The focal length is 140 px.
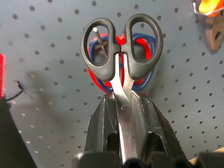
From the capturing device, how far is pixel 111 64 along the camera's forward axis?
0.317 feet

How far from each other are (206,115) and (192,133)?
0.044 metres

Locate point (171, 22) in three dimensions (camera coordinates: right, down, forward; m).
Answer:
(0.084, -0.087, 0.191)

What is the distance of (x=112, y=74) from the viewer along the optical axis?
0.096m

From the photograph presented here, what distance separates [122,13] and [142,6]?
0.091 ft

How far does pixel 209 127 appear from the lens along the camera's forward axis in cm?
26.6

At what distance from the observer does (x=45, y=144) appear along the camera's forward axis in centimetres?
24.9

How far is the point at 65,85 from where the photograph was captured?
211 millimetres

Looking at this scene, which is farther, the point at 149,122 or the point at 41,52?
the point at 41,52

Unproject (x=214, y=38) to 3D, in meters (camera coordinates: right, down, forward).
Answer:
(0.144, -0.066, 0.190)

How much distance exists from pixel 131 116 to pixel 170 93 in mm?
153

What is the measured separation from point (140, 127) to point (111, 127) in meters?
0.017

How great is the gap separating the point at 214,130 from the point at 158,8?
0.837 ft

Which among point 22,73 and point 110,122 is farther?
point 22,73

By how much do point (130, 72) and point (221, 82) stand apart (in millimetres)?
223

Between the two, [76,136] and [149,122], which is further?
[76,136]

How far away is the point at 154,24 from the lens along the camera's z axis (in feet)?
0.326

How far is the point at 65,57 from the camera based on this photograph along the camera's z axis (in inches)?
7.77

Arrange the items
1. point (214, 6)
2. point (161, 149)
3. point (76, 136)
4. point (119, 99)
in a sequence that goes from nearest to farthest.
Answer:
point (161, 149) → point (119, 99) → point (214, 6) → point (76, 136)

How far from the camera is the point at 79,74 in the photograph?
8.13 inches

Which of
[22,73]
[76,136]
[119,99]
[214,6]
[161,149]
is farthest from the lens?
[76,136]

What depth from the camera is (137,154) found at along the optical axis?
0.079 metres

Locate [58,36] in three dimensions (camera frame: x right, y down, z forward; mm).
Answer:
(-73, -66, 188)
